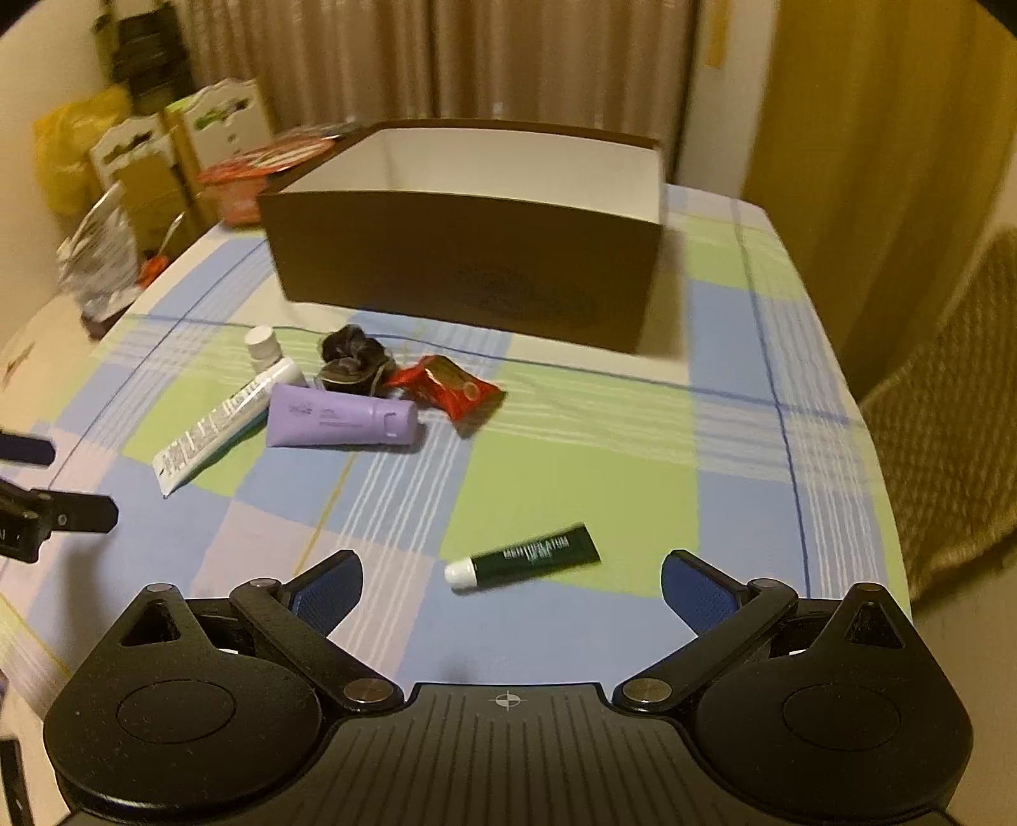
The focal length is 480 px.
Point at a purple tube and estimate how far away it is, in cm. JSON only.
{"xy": [339, 417], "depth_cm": 29.3}
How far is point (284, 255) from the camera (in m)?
0.378
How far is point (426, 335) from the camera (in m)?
0.382
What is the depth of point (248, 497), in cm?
27.7
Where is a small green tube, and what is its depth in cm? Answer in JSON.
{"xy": [524, 555], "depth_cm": 24.5}
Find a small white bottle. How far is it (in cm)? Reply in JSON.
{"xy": [262, 346], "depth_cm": 31.5}
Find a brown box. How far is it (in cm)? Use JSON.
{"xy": [470, 279], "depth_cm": 35.4}
